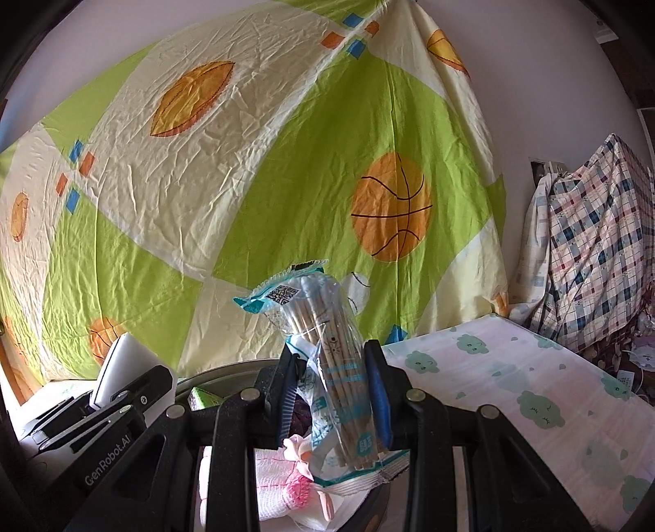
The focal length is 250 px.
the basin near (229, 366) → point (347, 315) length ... 24.0 cm.
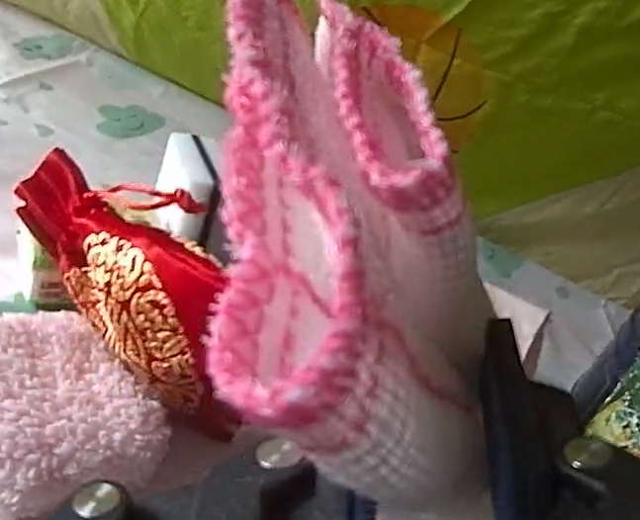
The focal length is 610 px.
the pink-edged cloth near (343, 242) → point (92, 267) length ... 15.0 cm.
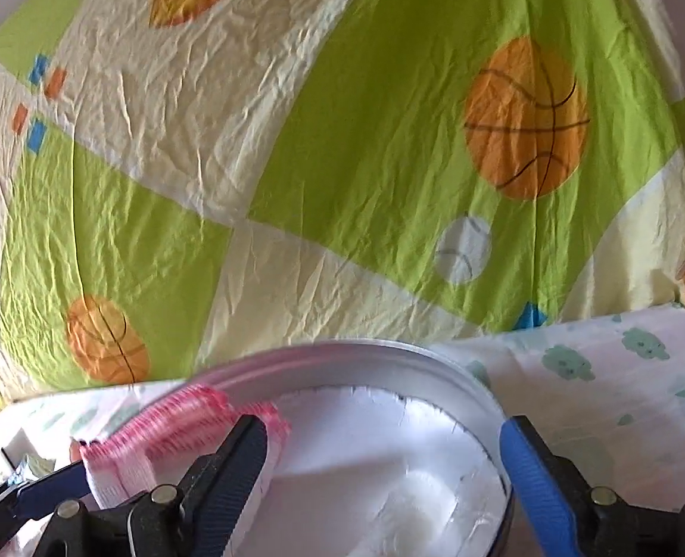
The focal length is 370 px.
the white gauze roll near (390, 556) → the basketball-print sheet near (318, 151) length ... 32.2 cm.
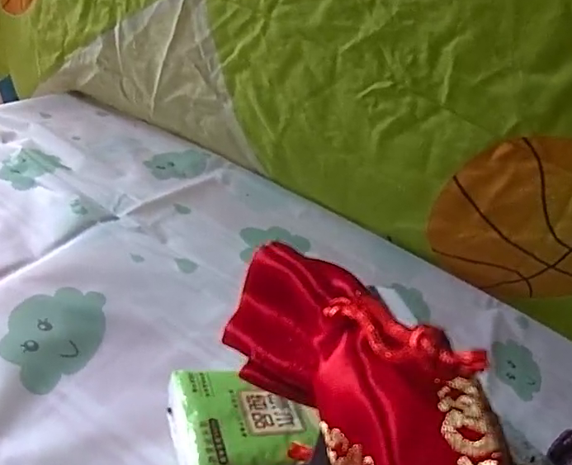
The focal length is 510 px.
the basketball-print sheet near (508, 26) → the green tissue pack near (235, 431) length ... 28.8 cm.
